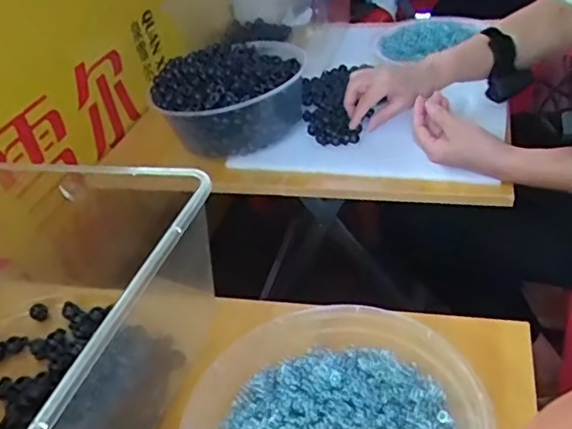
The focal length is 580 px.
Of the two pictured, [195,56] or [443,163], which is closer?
[443,163]

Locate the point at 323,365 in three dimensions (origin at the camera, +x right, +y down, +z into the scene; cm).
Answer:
(2.9, 11.6, 44.7)

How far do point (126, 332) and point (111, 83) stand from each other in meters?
0.520

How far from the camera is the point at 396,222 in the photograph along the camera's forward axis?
766 millimetres

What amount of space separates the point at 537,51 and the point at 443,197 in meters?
0.317

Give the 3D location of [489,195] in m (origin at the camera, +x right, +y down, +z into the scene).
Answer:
(0.246, -0.023, 0.688)

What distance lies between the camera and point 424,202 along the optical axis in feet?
2.358

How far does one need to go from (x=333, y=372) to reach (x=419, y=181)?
0.362 meters

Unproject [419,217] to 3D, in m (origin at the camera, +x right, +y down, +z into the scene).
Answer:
(0.173, 0.004, 0.746)

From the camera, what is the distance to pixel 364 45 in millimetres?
1006

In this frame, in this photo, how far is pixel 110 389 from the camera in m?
0.455

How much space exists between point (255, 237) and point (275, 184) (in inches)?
12.24

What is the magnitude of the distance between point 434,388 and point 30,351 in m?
0.352

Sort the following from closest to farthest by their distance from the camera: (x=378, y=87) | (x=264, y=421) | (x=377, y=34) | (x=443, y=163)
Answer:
(x=264, y=421)
(x=443, y=163)
(x=378, y=87)
(x=377, y=34)

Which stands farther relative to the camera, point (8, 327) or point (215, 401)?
point (8, 327)

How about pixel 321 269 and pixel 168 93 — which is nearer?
pixel 168 93

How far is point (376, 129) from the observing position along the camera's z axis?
80.7cm

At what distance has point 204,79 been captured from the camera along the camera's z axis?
0.835 meters

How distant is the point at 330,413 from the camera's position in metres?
0.411

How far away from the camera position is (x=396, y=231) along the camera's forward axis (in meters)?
0.783

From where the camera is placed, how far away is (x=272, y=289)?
116.6 centimetres

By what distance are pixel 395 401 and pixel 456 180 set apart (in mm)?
373

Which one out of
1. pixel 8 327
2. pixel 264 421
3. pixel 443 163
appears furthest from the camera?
pixel 443 163
